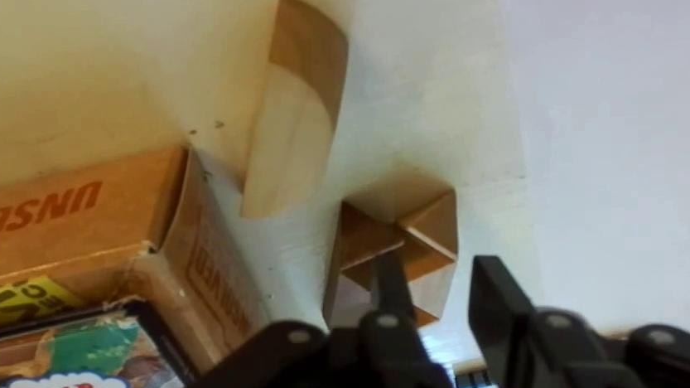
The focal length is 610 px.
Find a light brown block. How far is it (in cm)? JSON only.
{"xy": [295, 114], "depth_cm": 17.5}
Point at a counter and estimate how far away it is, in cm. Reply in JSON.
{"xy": [427, 114], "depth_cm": 20.0}
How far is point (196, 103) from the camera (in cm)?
19.5
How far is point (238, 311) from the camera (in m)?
0.214
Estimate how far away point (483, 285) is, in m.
0.157
